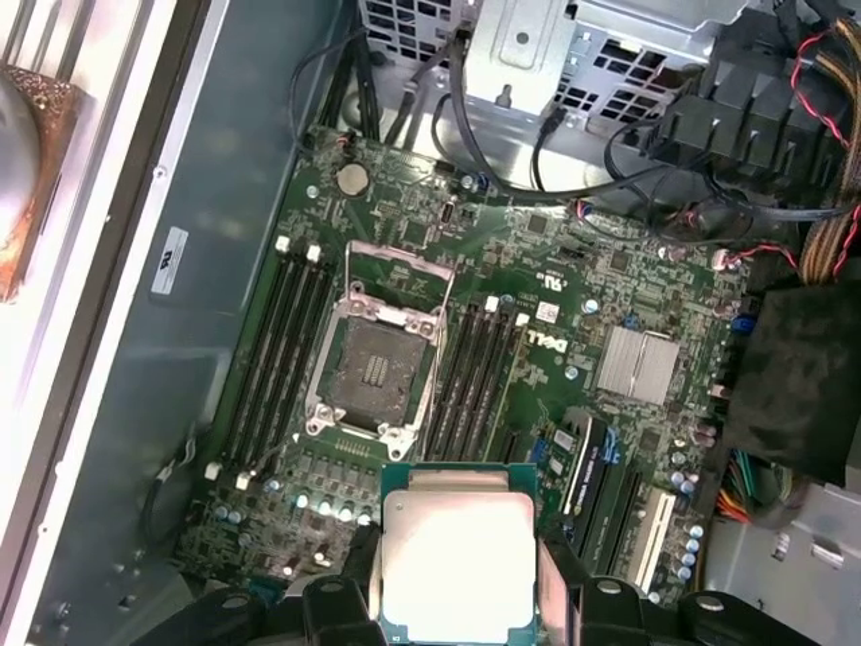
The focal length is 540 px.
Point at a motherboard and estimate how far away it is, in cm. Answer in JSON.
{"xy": [435, 322], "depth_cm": 33.7}
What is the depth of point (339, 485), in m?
0.342
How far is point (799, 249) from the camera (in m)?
0.310
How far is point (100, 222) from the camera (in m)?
0.195
